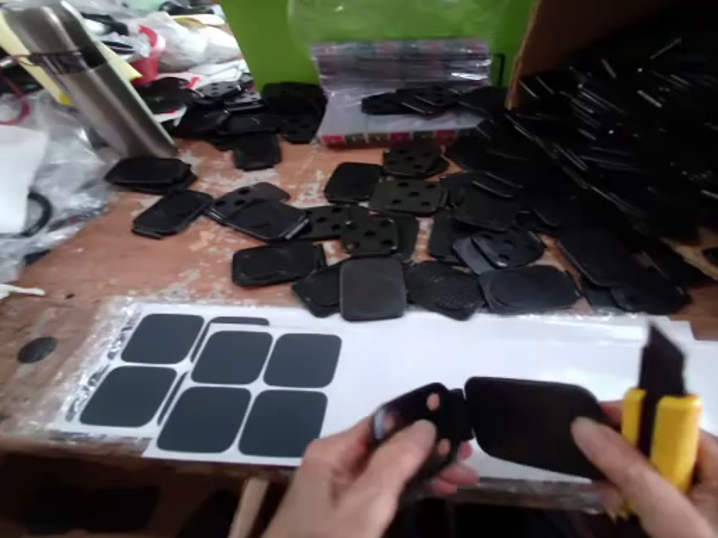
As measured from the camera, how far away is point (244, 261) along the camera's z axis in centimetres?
45.2

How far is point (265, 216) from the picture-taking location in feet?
1.65

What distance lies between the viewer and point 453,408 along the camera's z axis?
271 mm

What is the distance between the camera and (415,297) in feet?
1.31

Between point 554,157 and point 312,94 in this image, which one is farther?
point 312,94

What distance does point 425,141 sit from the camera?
1.813ft

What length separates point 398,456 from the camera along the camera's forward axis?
0.748ft

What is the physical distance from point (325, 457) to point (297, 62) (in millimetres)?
610

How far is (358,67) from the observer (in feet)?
1.89

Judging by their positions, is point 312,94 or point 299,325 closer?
point 299,325

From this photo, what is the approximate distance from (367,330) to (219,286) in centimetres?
16.0

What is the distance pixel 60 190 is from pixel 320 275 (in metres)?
0.34

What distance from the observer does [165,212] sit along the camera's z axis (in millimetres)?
526

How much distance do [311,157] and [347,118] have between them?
0.09 metres

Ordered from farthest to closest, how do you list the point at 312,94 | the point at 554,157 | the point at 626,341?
the point at 312,94 > the point at 554,157 > the point at 626,341

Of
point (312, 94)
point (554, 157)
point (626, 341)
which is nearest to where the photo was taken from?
point (626, 341)

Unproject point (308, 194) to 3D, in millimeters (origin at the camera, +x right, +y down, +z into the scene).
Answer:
(-58, -119, 522)

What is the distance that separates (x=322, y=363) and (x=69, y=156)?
0.47 m

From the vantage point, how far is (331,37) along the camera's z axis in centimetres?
53.5

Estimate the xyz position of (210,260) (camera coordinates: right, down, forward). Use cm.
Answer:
(-14.7, -1.6, 47.5)

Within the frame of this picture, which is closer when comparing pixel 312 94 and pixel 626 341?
pixel 626 341

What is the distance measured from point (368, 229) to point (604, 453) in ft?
1.04

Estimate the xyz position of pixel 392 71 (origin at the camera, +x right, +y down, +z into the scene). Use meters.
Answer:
(0.045, -0.371, 0.577)
